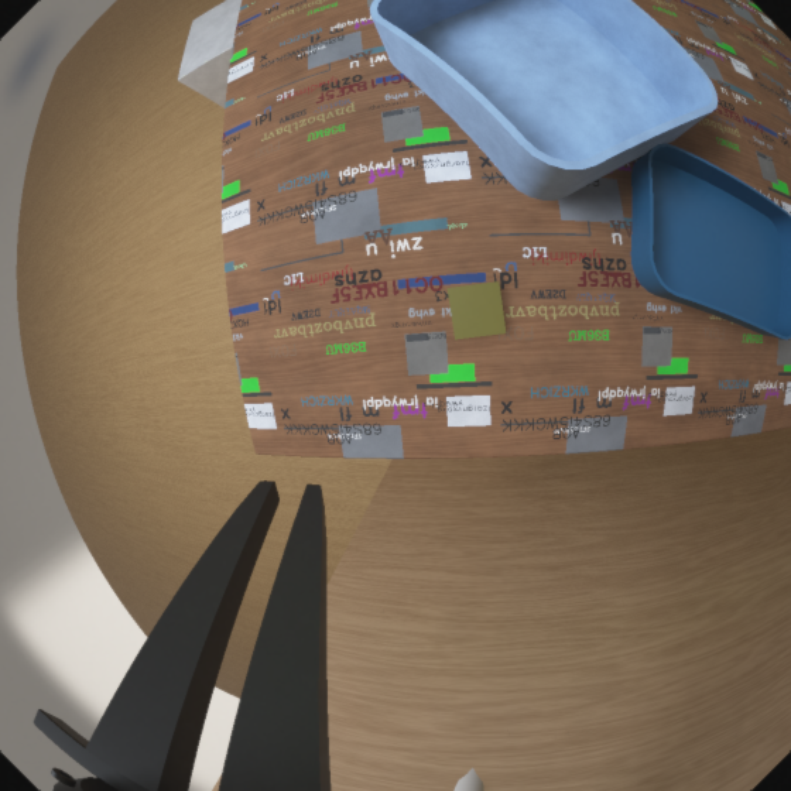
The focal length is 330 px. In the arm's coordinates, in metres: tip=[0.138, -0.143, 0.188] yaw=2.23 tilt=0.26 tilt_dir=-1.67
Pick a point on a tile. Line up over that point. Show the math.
Tile: pixel (476, 310)
Where the gripper would land: (406, 369)
Error right in the picture ≈ 0.068 m
Error up in the picture ≈ 0.063 m
Picture right, in the arm's axes = (cos(yaw), sin(yaw)) = (cos(2.23), sin(2.23)) = (-0.612, 0.790)
Picture up, in the arm's axes = (-sin(yaw), cos(yaw)) = (-0.790, -0.612)
Move = error right × picture right + error up × picture up = 0.068 × (-0.612, 0.790) + 0.063 × (-0.790, -0.612) = (-0.091, 0.015) m
New position = tip + move = (0.138, -0.143) + (-0.091, 0.015) = (0.047, -0.128) m
Length of the move = √((-0.091)² + 0.015²) = 0.092 m
Already lined up (within 0.02 m)? 0.092 ≥ 0.02, so no
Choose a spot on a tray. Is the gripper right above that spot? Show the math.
Tray: pixel (709, 240)
Where the gripper would land: (406, 369)
Error right in the picture ≈ 0.343 m
Error up in the picture ≈ 0.175 m
Picture right, in the arm's axes = (cos(yaw), sin(yaw)) = (cos(2.23), sin(2.23)) = (-0.612, 0.790)
Picture up, in the arm's axes = (-sin(yaw), cos(yaw)) = (-0.790, -0.612)
Move = error right × picture right + error up × picture up = 0.343 × (-0.612, 0.790) + 0.175 × (-0.790, -0.612) = (-0.348, 0.164) m
New position = tip + move = (0.138, -0.143) + (-0.348, 0.164) = (-0.210, 0.021) m
Length of the move = √((-0.348)² + 0.164²) = 0.385 m
Lined up (within 0.02 m)? 0.385 ≥ 0.02, so no
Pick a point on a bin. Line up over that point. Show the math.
Bin: pixel (548, 82)
Where the gripper would land: (406, 369)
Error right in the picture ≈ 0.154 m
Error up in the picture ≈ 0.332 m
Picture right, in the arm's axes = (cos(yaw), sin(yaw)) = (cos(2.23), sin(2.23)) = (-0.612, 0.790)
Picture up, in the arm's axes = (-sin(yaw), cos(yaw)) = (-0.790, -0.612)
Move = error right × picture right + error up × picture up = 0.154 × (-0.612, 0.790) + 0.332 × (-0.790, -0.612) = (-0.357, -0.082) m
New position = tip + move = (0.138, -0.143) + (-0.357, -0.082) = (-0.219, -0.225) m
Length of the move = √((-0.357)² + (-0.082)²) = 0.366 m
Already lined up (within 0.02 m)? 0.366 ≥ 0.02, so no
